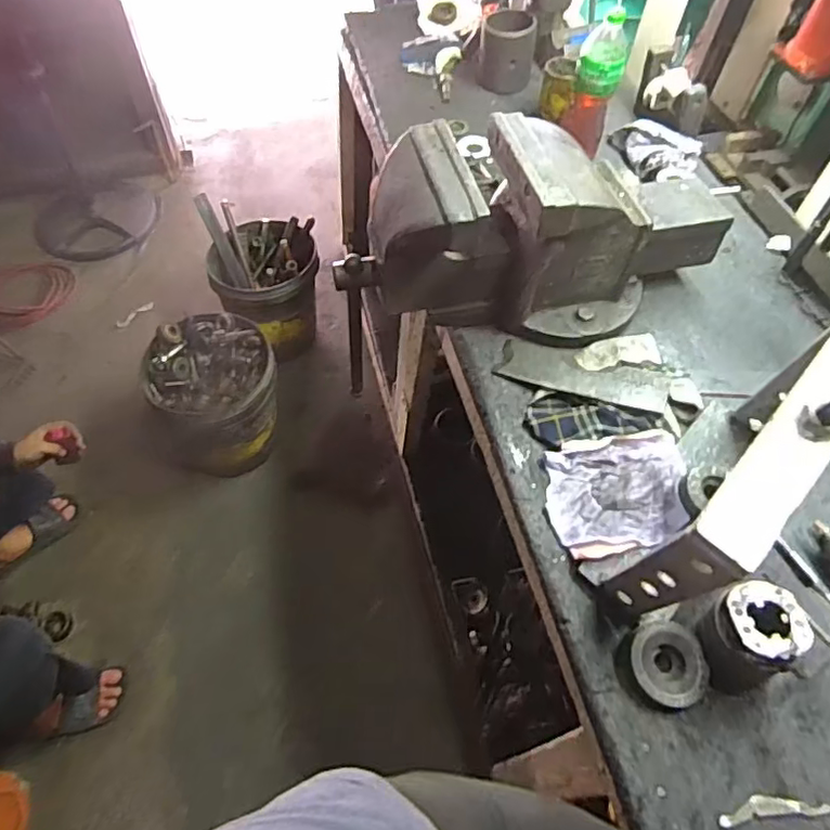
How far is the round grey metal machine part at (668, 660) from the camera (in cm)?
66.8
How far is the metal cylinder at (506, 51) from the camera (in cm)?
133.4
